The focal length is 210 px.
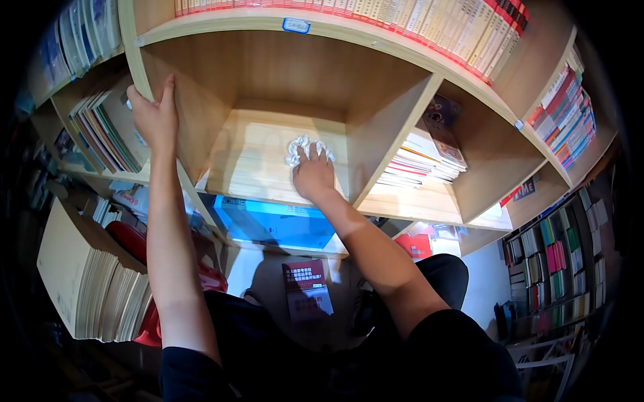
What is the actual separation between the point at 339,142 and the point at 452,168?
0.375 meters

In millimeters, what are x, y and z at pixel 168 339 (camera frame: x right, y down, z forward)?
(-203, 192, 187)

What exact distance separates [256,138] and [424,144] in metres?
0.443

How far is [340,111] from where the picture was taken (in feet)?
2.246

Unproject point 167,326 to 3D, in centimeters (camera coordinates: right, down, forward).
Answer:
(-20.8, 17.6, 19.9)

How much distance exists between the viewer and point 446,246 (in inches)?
34.87

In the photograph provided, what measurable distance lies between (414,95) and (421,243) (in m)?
0.670

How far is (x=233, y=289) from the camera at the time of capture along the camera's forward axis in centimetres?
74.6

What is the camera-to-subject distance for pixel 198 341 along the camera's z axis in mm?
197

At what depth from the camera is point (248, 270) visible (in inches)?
31.81

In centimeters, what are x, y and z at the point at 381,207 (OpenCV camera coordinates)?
(17.3, 1.0, 51.0)

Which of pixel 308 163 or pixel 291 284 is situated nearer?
pixel 308 163

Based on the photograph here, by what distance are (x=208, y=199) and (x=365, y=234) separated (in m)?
0.449

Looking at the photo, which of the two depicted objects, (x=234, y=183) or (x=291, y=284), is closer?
(x=234, y=183)

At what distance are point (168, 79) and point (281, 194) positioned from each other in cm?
34.5

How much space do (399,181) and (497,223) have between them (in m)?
0.478

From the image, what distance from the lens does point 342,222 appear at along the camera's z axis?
0.382 m

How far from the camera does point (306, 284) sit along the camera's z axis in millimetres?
681

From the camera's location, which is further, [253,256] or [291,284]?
[253,256]

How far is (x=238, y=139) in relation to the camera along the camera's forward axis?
1.767 feet

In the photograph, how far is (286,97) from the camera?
0.650 meters

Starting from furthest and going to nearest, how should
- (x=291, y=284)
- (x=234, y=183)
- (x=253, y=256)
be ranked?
1. (x=253, y=256)
2. (x=291, y=284)
3. (x=234, y=183)

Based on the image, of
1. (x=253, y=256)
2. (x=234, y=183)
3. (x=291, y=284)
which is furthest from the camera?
(x=253, y=256)
